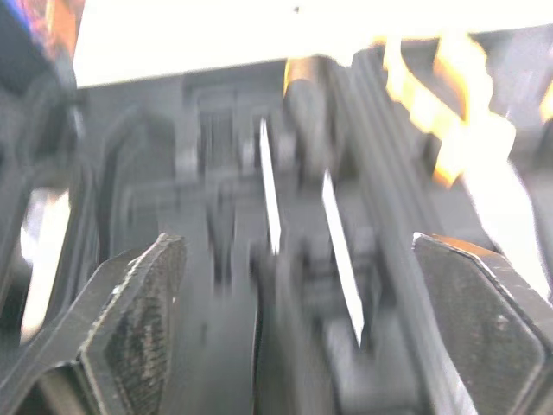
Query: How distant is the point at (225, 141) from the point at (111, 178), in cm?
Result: 6.6
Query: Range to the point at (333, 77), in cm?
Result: 20.2
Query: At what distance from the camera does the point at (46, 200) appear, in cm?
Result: 17.7
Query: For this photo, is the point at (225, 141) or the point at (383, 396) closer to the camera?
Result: point at (383, 396)
